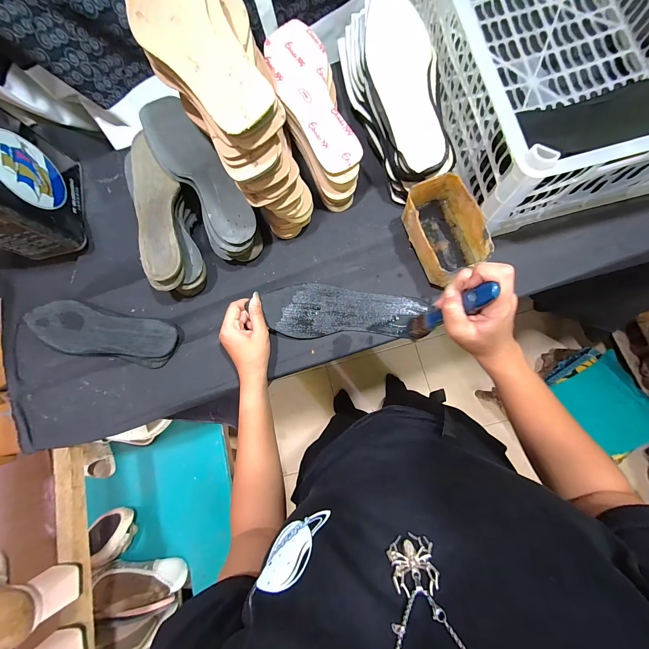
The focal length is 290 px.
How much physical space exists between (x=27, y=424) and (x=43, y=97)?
61.3 centimetres

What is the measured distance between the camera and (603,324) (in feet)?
2.892

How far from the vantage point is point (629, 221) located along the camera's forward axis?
39.2 centimetres

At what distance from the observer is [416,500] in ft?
0.715

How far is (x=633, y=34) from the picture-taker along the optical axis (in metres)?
0.408

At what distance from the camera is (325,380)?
4.235 ft

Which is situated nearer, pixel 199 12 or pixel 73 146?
pixel 199 12

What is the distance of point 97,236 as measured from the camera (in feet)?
1.660

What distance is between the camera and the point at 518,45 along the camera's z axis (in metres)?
0.439

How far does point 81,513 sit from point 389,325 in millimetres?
552

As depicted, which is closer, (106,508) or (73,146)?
(73,146)

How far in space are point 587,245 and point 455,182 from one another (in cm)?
20.3

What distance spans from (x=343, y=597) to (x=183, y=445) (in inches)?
25.29

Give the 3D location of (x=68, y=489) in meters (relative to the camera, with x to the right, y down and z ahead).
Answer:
(-0.398, 0.257, 0.445)

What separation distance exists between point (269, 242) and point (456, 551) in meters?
0.413

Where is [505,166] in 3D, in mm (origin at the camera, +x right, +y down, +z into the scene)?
(202, -177, 320)

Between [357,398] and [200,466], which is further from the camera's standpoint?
[357,398]

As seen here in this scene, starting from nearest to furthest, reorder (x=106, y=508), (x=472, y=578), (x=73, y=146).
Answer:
(x=472, y=578) → (x=73, y=146) → (x=106, y=508)

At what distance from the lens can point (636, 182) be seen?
377mm

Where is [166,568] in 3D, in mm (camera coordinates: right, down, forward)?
(-334, 515, 605)

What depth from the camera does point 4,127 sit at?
1.273ft

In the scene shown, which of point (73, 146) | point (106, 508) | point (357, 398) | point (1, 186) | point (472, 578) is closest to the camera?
point (472, 578)

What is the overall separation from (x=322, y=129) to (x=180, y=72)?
0.179m
